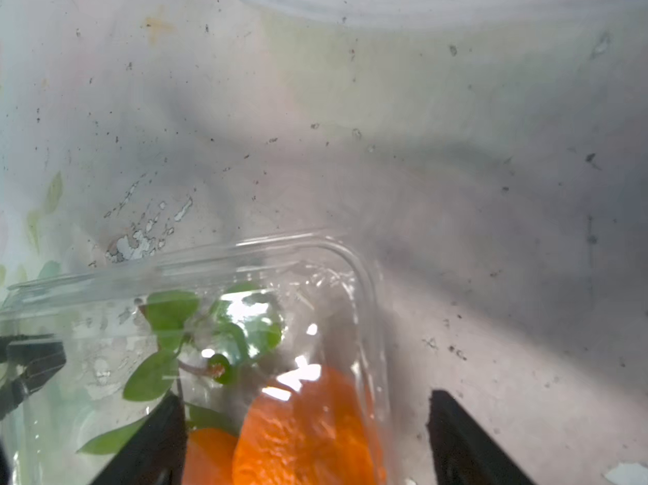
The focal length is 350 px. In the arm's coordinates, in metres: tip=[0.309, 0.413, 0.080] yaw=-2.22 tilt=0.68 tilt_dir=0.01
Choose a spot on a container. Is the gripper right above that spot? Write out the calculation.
Container: pixel (274, 369)
Going straight down, the gripper lands at: (364, 340)
Error right in the image ≈ -0.038 m
Error up in the image ≈ -0.014 m
Image right, in the arm's axes = (cos(yaw), sin(yaw)) = (cos(-2.22), sin(-2.22)) = (-0.605, -0.797)
Image up, in the arm's axes = (-sin(yaw), cos(yaw)) = (0.797, -0.605)
Move = error right × image right + error up × image up = -0.038 × (-0.605, -0.797) + (-0.014) × (0.797, -0.605) = (0.012, 0.039) m
Goal = tip + move = (0.309, 0.413) + (0.012, 0.039) = (0.321, 0.452) m
Length of the move = √(0.012² + 0.039²) = 0.041 m
Lined up (within 0.02 m)? 0.041 ≥ 0.02, so no
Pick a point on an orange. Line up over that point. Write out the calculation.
Orange: pixel (302, 463)
Going straight down, the gripper lands at: (364, 340)
Error right in the image ≈ -0.008 m
Error up in the image ≈ -0.026 m
Image right, in the arm's axes = (cos(yaw), sin(yaw)) = (cos(-2.22), sin(-2.22)) = (-0.605, -0.797)
Image up, in the arm's axes = (-sin(yaw), cos(yaw)) = (0.797, -0.605)
Move = error right × image right + error up × image up = -0.008 × (-0.605, -0.797) + (-0.026) × (0.797, -0.605) = (-0.016, 0.022) m
Goal = tip + move = (0.309, 0.413) + (-0.016, 0.022) = (0.293, 0.435) m
Length of the move = √((-0.016)² + 0.022²) = 0.027 m
Lined up to begin with (within 0.02 m)? 0.027 ≥ 0.02, so no
